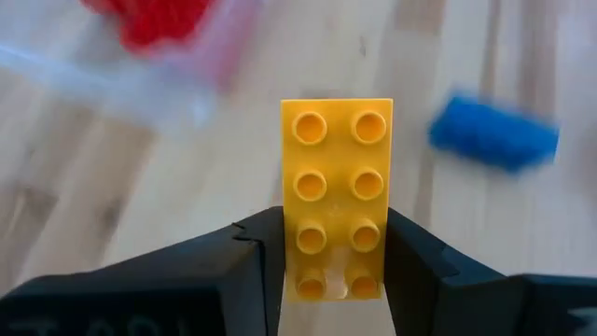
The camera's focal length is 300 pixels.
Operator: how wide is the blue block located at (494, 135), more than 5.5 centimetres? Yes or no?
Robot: no
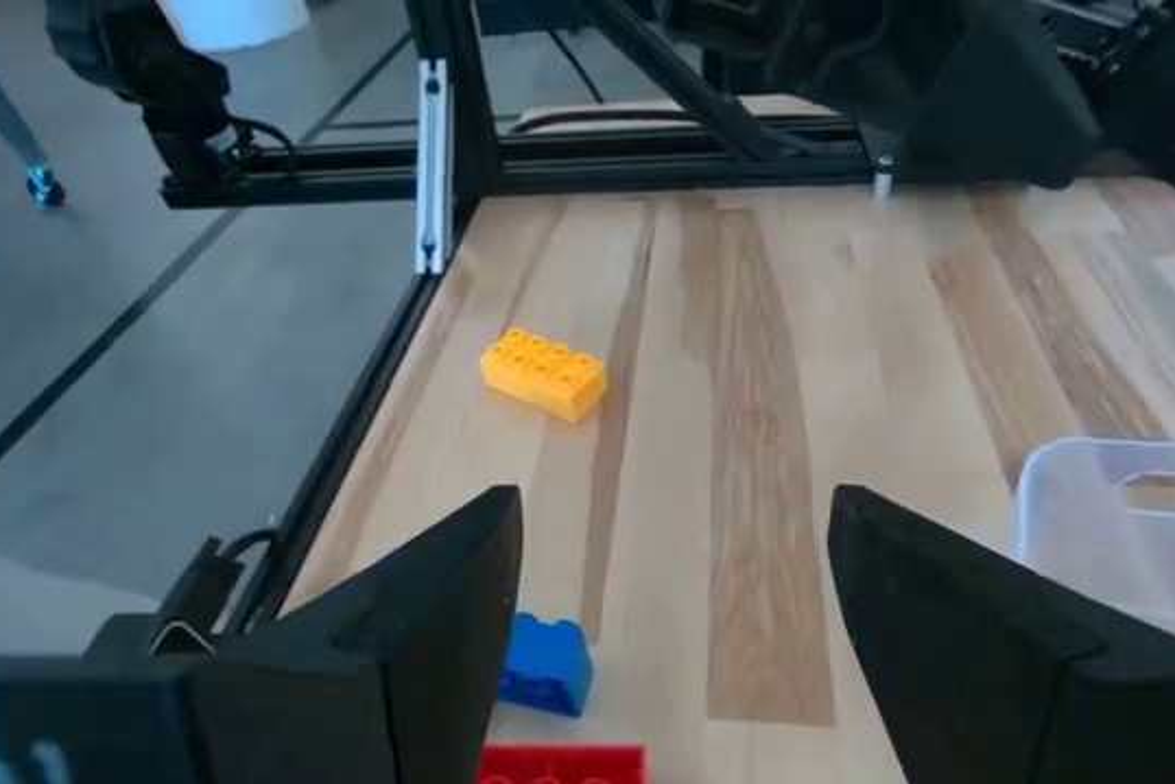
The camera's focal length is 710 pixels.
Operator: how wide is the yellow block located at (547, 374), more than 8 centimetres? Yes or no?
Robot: no
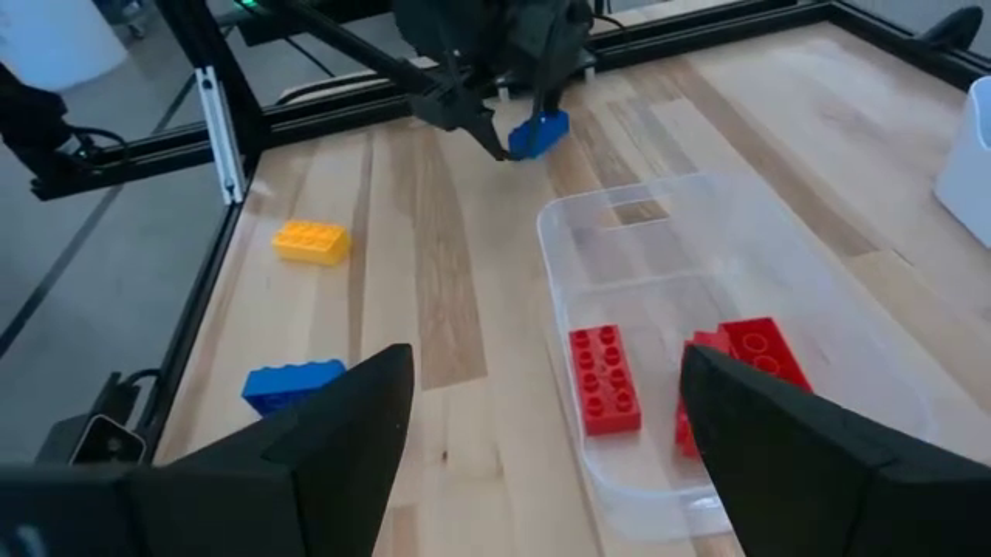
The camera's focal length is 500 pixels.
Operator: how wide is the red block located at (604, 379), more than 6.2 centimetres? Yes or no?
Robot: no
